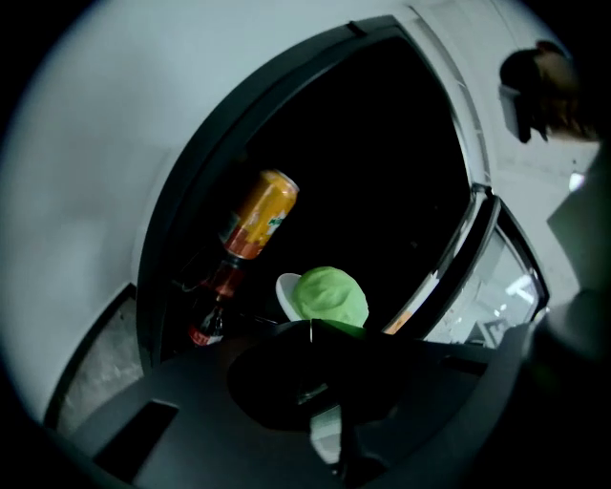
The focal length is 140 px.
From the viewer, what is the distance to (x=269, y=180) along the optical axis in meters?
0.139

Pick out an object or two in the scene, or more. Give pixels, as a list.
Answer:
- red-labelled bottle (215, 307)
- orange can (260, 215)
- fridge (382, 161)
